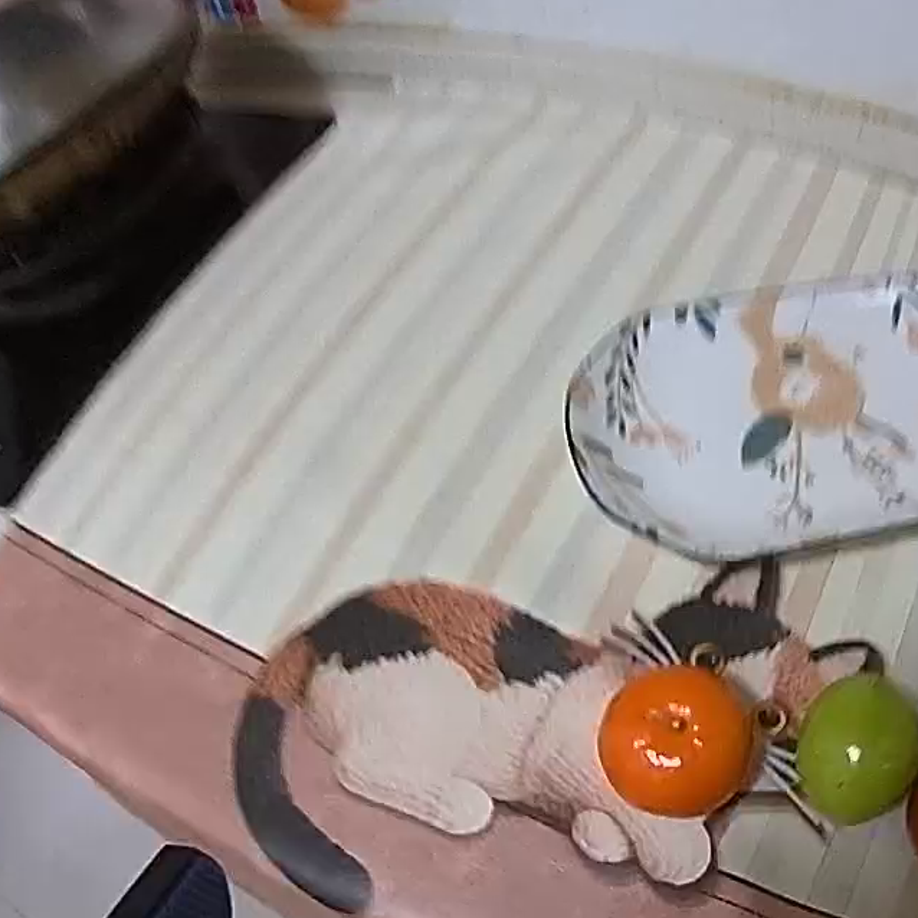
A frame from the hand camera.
Estimate the distance between the camera and the small orange. Tell me briefly.
Answer: Its depth is about 34.1 cm.
Looking at the small orange, how wide is it? Tell me briefly.
Answer: The small orange: about 6.6 cm.
How long would a straight line from the cat mat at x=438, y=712 to the small orange at x=675, y=741 be? Tell me briefly.
Answer: Around 11.9 cm.
